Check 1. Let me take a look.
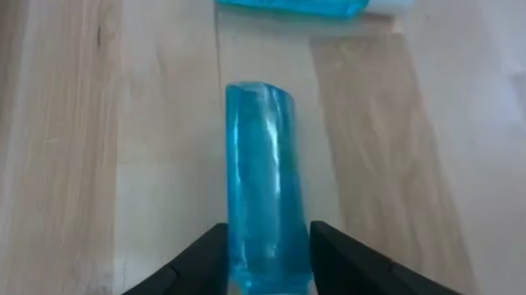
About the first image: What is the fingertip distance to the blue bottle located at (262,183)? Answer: 2.1 centimetres
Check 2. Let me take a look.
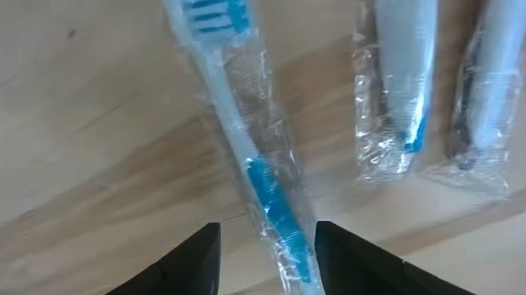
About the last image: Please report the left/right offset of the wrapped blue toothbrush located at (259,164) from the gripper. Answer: 0.5 centimetres to the left
